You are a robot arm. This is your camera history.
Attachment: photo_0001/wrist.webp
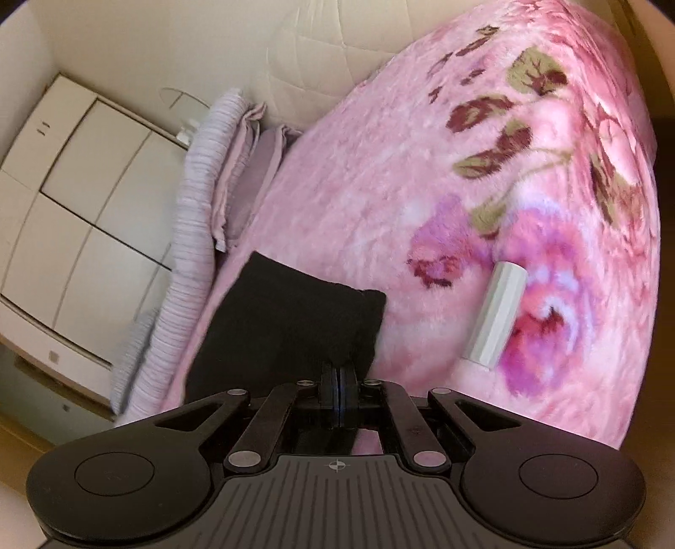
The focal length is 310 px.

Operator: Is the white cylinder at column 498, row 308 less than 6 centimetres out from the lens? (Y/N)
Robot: N
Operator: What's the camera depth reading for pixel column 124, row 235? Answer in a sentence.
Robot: Its depth is about 179.5 centimetres.
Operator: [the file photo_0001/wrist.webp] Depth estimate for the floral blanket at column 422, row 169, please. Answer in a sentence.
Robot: Its depth is about 22.0 centimetres.
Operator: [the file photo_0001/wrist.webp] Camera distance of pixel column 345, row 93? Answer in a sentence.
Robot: That's 63.4 centimetres.
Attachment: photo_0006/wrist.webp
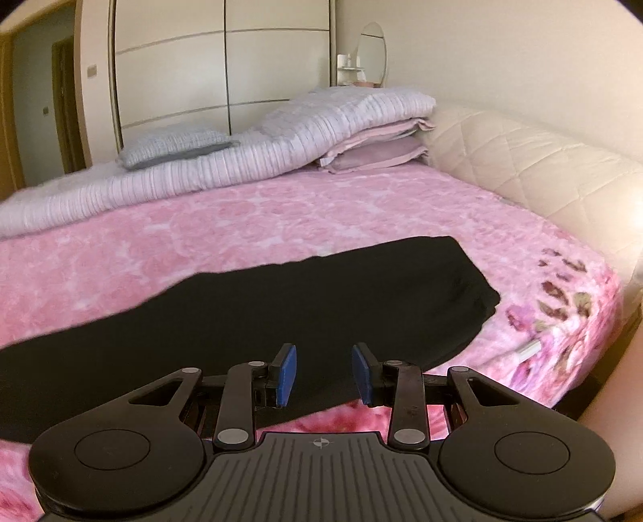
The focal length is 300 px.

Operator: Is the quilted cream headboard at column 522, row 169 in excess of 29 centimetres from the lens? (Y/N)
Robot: Y
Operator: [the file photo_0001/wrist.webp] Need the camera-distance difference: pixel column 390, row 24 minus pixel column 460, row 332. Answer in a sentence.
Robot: I'd say 25.7 centimetres.
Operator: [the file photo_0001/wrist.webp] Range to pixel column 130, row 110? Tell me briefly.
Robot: Close to 164.5 centimetres.
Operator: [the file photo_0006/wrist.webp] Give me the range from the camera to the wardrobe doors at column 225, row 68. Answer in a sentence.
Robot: The camera is 169.2 centimetres from the wardrobe doors at column 225, row 68.
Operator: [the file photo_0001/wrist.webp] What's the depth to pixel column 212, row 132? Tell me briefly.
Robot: Depth: 76.1 centimetres.
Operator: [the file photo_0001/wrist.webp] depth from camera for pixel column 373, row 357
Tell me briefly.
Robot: Estimated at 17.7 centimetres.
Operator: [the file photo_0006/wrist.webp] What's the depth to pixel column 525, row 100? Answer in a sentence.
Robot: I'd say 73.6 centimetres.
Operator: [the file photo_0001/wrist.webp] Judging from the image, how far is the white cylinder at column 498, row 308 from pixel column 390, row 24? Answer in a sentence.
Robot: It comes to 55.2 centimetres.
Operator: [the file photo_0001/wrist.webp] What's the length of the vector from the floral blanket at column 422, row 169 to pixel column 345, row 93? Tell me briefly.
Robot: About 56.0 centimetres.
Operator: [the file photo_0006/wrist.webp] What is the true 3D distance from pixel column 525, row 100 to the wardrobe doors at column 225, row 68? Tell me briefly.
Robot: approx 193.3 centimetres
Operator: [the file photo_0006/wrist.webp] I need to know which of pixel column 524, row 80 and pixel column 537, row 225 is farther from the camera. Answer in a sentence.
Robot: Pixel column 524, row 80 is deeper.
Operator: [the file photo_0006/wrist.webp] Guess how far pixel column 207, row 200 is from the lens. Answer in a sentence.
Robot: I'd say 78.4 centimetres.
